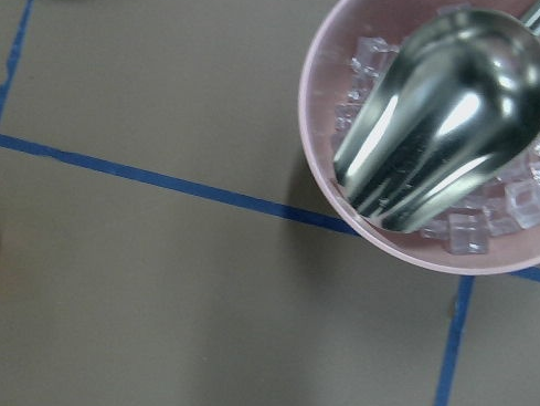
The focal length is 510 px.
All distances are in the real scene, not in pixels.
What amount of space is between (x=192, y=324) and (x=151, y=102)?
18.4 centimetres

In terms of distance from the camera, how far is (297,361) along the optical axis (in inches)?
15.38

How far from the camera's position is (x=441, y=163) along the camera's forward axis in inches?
12.75

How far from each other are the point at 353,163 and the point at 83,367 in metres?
0.266

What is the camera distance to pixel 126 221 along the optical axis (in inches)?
16.52

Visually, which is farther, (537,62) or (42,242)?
(42,242)

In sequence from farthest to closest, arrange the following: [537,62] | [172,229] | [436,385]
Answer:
[172,229], [436,385], [537,62]

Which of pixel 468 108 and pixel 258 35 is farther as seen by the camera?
pixel 258 35

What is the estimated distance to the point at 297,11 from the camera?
16.64 inches

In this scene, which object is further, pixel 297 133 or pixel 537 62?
pixel 297 133

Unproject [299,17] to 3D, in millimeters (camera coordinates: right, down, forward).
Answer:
(25, -154, 422)

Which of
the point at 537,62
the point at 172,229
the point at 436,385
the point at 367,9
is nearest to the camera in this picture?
the point at 537,62

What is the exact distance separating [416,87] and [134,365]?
29.5 cm

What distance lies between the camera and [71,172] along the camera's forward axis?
1.410 feet

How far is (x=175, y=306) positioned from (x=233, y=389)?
0.078m

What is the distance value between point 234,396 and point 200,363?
0.036 metres

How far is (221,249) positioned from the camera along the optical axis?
0.408 m

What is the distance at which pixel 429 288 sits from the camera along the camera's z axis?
385 millimetres

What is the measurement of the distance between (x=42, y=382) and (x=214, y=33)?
31.2cm

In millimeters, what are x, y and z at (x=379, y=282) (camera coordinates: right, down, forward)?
(84, 61, 390)

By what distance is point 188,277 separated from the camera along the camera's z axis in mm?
408

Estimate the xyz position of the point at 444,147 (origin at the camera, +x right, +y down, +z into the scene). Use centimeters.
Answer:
(11.2, -3.6, 32.2)

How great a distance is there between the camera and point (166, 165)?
0.421 metres
